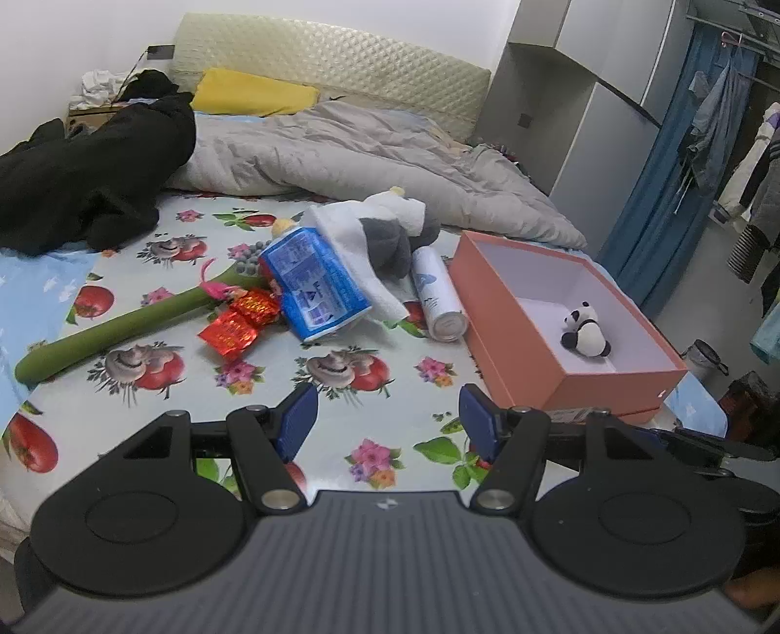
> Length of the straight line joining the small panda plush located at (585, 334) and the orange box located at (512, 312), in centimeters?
24.5 cm
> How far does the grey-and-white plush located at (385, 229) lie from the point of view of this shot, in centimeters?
56.1 cm
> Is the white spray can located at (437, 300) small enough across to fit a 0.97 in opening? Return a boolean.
False
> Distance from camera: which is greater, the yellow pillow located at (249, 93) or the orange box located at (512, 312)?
The yellow pillow
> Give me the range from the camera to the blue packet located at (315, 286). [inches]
18.9 in
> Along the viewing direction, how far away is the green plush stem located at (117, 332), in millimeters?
354 mm
